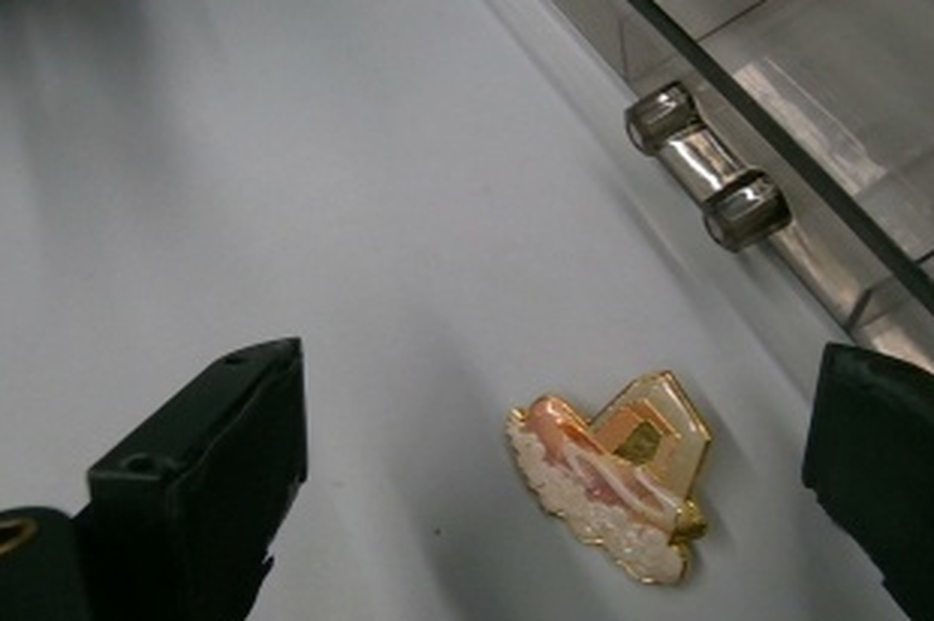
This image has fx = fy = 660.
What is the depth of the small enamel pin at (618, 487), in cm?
10.8
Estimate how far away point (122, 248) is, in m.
0.168
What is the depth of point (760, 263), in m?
0.125
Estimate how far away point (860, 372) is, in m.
0.079
